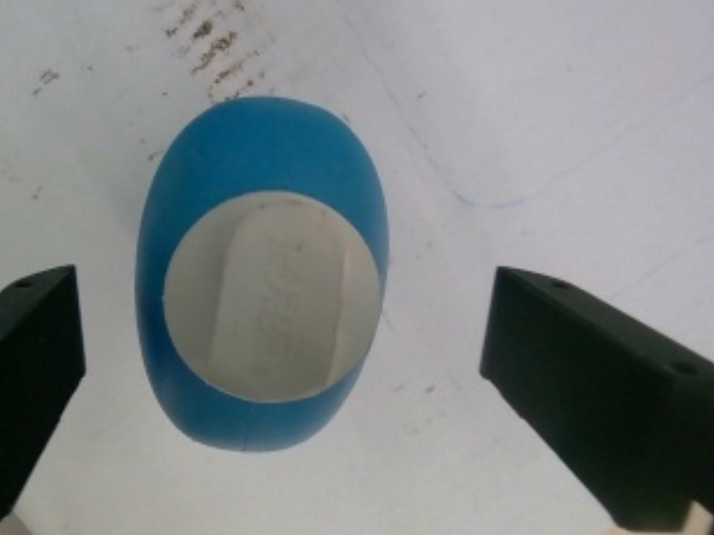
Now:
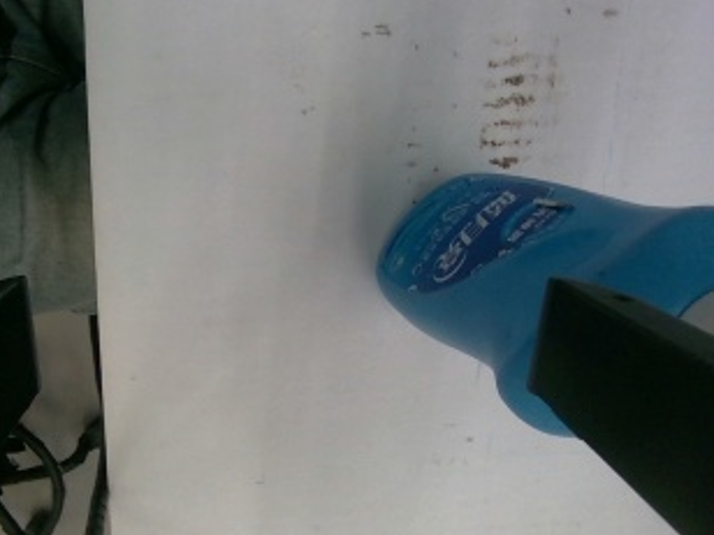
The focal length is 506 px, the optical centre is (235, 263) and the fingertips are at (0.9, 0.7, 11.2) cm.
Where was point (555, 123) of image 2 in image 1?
[274, 40]
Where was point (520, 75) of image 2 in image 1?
[204, 22]
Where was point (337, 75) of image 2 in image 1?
[39, 144]
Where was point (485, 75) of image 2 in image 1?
[172, 45]
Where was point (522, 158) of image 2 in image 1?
[268, 93]
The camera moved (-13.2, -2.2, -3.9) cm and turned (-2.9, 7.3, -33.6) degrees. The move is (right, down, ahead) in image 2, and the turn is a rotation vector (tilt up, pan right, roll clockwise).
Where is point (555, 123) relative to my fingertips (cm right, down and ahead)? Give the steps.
Match in image 1: (274, 40)
Lens distortion: small
With the camera's turn undone = (274, 40) rotated by (2.9, -7.3, 33.6) degrees = (338, 56)
Disparity in x = 338 − 555 = -217 px
Pixels from centre = 338 − 235 = 103 px
Depth = (focal length × move right − pixels from centre × move ahead) ÷ disparity = (506 × (-13.2) − 103 × (-3.9)) ÷ (-217) = (-6679.2 − (-401.7)) ÷ (-217) = -6277.5 ÷ (-217) = 28.9 cm
Right of the camera ≈ 18.5 cm
Down from the camera ≈ -8.1 cm
From the fingertips = (right, down, depth) − fingertips = (18.5, -8.1, 28.9) − (0.9, 0.7, 11.2) = (17.6, -8.8, 17.7) cm
Between the fingers? no
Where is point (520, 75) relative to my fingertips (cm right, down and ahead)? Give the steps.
Match in image 1: (204, 22)
Lens distortion: small
With the camera's turn undone = (204, 22) rotated by (2.9, -7.3, 33.6) degrees = (291, -3)
Disparity in x = 291 − 520 = -229 px
Pixels from centre = 291 − 235 = 56 px
Depth = (focal length × move right − pixels from centre × move ahead) ÷ disparity = (506 × (-13.2) − 56 × (-3.9)) ÷ (-229) = (-6679.2 − (-218.4)) ÷ (-229) = -6460.8 ÷ (-229) = 28.2 cm
Right of the camera ≈ 16.0 cm
Down from the camera ≈ -10.6 cm
From the fingertips = (right, down, depth) − fingertips = (16.0, -10.6, 28.2) − (0.9, 0.7, 11.2) = (15.1, -11.3, 17.0) cm
Between the fingers? no
